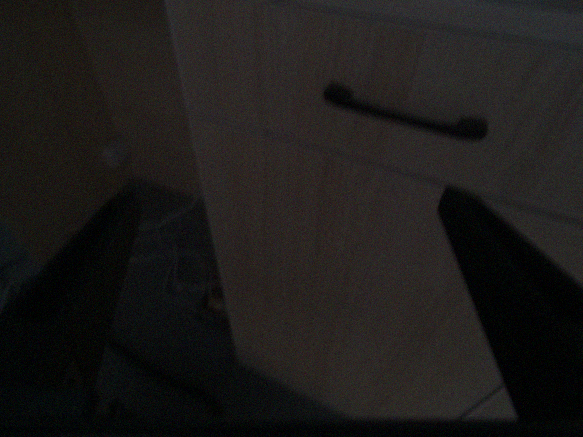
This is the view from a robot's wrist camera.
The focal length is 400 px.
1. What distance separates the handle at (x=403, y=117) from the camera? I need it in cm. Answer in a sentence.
In camera coordinates, the handle at (x=403, y=117) has a depth of 33.7 cm.
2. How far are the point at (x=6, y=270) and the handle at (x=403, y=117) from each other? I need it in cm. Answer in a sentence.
The actual distance between the point at (x=6, y=270) and the handle at (x=403, y=117) is close to 145.9 cm.
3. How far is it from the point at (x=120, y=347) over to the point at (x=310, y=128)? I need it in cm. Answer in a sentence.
Measured point to point, the point at (x=120, y=347) and the point at (x=310, y=128) are 100.7 cm apart.
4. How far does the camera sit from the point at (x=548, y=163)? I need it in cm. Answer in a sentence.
The point at (x=548, y=163) appears at a camera distance of 33.8 cm.
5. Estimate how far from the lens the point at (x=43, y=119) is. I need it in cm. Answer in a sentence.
From the lens, the point at (x=43, y=119) is about 111.5 cm away.
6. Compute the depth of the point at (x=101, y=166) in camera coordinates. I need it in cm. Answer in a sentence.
In camera coordinates, the point at (x=101, y=166) has a depth of 138.8 cm.
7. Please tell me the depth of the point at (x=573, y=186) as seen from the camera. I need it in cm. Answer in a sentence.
The estimated depth of the point at (x=573, y=186) from the camera is 34.5 cm.
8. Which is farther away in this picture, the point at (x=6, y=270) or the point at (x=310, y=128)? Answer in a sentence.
Comparing the point at (x=6, y=270) with the point at (x=310, y=128), the object at greater depth is the point at (x=6, y=270).
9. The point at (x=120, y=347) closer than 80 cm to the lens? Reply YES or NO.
NO
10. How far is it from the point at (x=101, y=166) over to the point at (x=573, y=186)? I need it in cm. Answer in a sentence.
The vector from the point at (x=101, y=166) to the point at (x=573, y=186) has a length of 140.0 cm.
